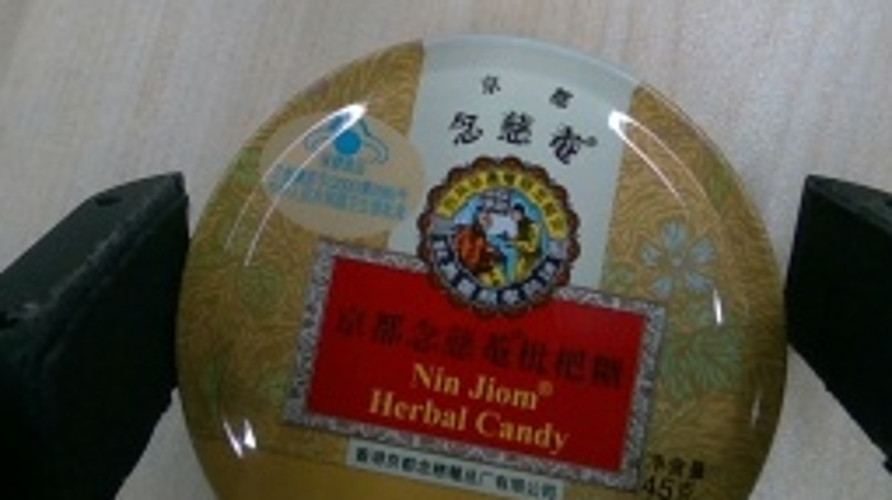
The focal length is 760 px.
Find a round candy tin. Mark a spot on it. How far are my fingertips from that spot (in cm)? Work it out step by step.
Where the fingertips would meet: at (488, 218), depth ≈ 11.4 cm
Round candy tin: at (480, 333), depth ≈ 8.8 cm
Forward = object depth - fingertip depth = 8.8 - 11.4 = -2.6 cm
Right of the fingertips ≈ -0.3 cm
Down from the fingertips ≈ 1.2 cm
Straight-line distance = √(forward² + right² + down²) = √((-2.6)² + (-0.3)² + 1.2²) = 2.9 cm
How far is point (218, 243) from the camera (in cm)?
8.0
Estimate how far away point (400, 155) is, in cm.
7.8
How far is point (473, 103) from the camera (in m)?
0.090
